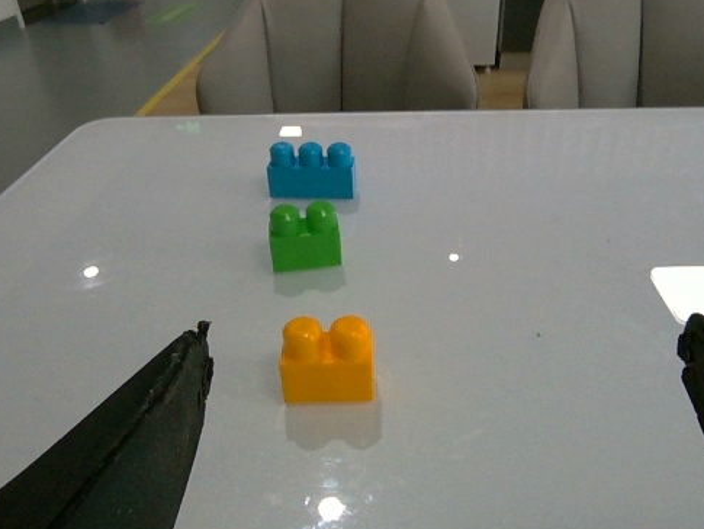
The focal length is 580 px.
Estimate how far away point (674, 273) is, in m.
0.52
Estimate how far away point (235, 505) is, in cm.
34.3
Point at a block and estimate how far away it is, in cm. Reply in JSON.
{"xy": [327, 368], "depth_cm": 38.4}
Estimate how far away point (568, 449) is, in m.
0.37
